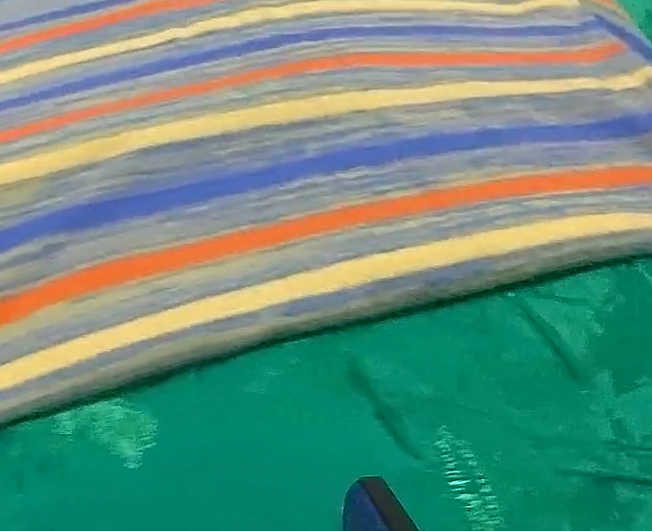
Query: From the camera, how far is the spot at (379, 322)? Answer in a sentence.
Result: In this image, the depth of the spot at (379, 322) is roughly 16.4 centimeters.
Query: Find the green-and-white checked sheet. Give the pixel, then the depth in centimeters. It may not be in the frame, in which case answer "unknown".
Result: unknown
